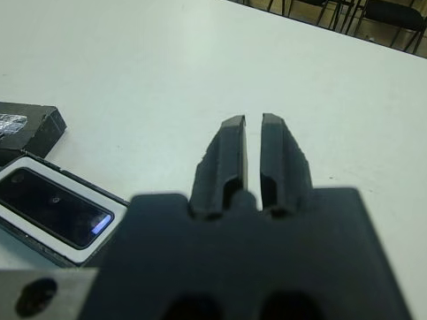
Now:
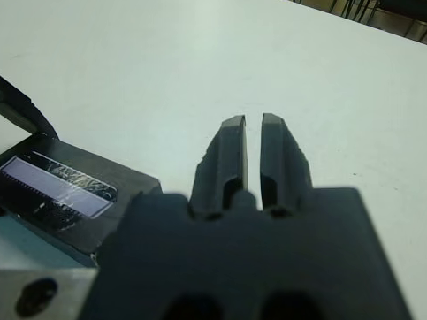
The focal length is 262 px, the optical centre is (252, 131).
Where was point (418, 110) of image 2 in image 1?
[399, 115]
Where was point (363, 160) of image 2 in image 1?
[347, 164]
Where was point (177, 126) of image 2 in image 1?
[166, 138]
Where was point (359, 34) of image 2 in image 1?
[343, 44]
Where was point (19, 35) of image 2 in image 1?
[11, 54]
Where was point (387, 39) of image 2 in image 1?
[370, 48]
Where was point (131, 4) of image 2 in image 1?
[121, 21]
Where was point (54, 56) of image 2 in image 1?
[45, 73]
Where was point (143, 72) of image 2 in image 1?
[133, 87]
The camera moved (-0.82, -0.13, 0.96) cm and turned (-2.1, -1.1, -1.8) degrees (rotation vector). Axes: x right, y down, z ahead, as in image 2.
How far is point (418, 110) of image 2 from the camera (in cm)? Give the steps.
Same point in image 1: (399, 115)
Lens distortion: small
Corrected for the turn = (399, 115) rotated by (2.1, 1.1, 1.8) degrees = (407, 110)
Disparity in x = 407 - 418 = -11 px
Pixels from centre = 407 - 252 = 155 px
Depth = (focal length × move right - pixels from centre × move ahead) / disparity = (262 × (-0.82) - 155 × 0.96) / (-11) = (-214.84 - 148.8) / (-11) = -363.64 / (-11) = 33.1 cm
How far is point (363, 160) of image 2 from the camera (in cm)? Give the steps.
Same point in image 1: (347, 164)
Lens distortion: small
Corrected for the turn = (347, 164) rotated by (2.1, 1.1, 1.8) degrees = (351, 158)
Disparity in x = 351 - 363 = -12 px
Pixels from centre = 351 - 252 = 99 px
Depth = (focal length × move right - pixels from centre × move ahead) / disparity = (262 × (-0.82) - 99 × 0.96) / (-12) = (-214.84 - 95.04) / (-12) = -309.88 / (-12) = 25.8 cm
